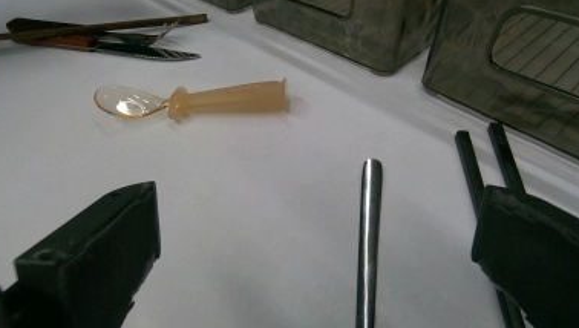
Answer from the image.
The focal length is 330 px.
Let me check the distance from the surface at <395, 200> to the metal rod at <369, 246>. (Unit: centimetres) 2.9 cm
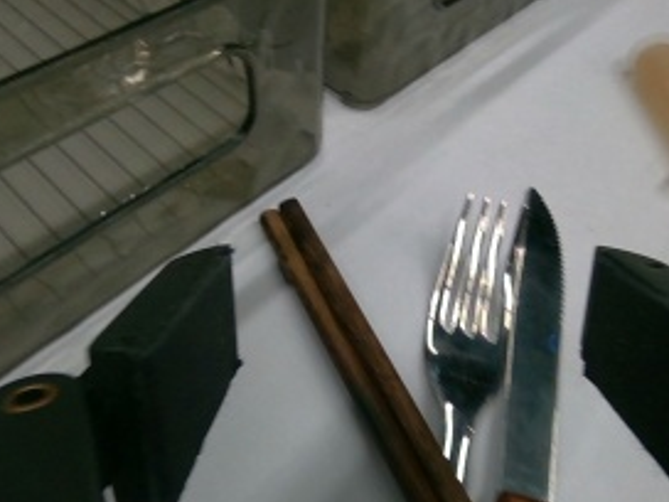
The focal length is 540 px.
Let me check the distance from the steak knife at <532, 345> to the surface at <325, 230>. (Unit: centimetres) 7.5 cm
